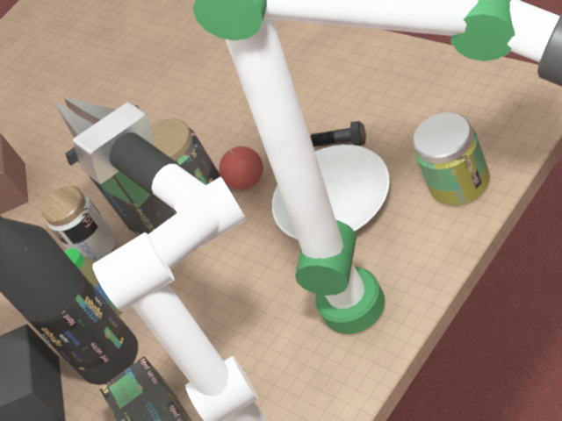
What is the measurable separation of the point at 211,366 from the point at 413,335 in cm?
31.8

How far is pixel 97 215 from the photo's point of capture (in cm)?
154.4

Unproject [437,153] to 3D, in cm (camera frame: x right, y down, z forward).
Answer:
(19.1, -7.0, 133.8)

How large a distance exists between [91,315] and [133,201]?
17.8 cm

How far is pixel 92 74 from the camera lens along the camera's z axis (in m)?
1.86

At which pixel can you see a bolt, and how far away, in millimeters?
(341, 136), 1527 millimeters

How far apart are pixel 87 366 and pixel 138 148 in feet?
1.18

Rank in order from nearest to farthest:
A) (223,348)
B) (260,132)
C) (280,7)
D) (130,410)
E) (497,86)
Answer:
1. (280,7)
2. (260,132)
3. (130,410)
4. (223,348)
5. (497,86)

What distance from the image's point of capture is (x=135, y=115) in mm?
1204

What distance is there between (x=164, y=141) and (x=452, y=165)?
0.40 m

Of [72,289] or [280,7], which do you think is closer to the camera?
[280,7]

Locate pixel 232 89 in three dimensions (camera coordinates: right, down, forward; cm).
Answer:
(-7.6, -18.9, 171.0)

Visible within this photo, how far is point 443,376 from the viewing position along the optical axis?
6.740 ft

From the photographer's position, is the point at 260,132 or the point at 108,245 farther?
the point at 108,245

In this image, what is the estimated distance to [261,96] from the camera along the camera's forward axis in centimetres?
104.6

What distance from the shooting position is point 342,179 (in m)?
1.50

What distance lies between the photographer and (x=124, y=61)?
1.86m

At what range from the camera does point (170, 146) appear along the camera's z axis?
1.49 meters
